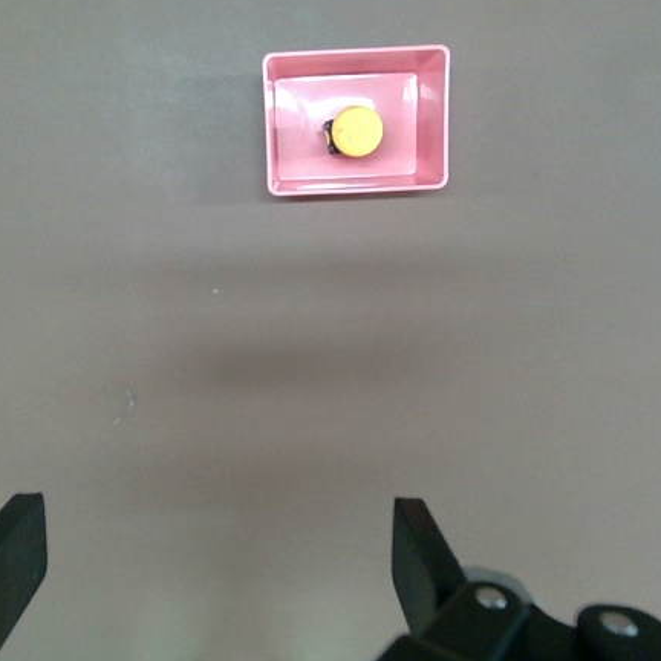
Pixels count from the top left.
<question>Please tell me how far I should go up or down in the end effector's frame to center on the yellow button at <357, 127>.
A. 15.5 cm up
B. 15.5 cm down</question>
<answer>A</answer>
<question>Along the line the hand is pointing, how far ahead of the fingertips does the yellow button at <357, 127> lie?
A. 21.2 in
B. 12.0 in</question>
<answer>B</answer>
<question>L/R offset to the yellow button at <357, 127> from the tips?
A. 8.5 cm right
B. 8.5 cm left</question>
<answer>A</answer>
